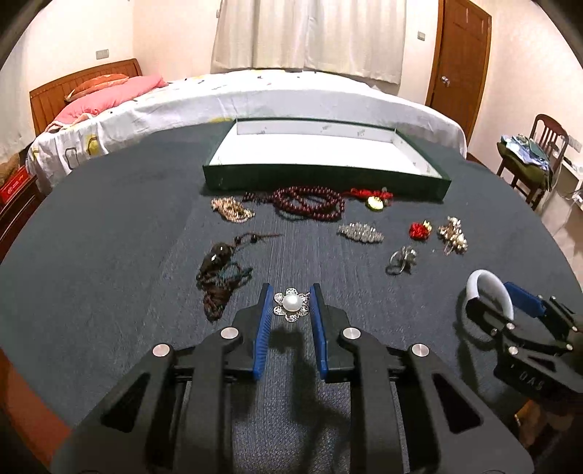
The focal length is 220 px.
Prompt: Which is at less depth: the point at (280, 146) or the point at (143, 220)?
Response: point at (143, 220)

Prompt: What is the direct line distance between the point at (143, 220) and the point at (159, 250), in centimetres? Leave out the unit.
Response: 6.0

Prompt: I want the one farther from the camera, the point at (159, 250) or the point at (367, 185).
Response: point at (367, 185)

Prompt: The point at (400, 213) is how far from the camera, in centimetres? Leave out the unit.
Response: 24.2

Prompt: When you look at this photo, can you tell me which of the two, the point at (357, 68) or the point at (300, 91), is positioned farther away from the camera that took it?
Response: point at (357, 68)

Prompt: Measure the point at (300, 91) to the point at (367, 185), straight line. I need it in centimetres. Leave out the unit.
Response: 45.4

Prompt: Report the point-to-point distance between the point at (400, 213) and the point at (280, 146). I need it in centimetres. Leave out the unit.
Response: 22.5

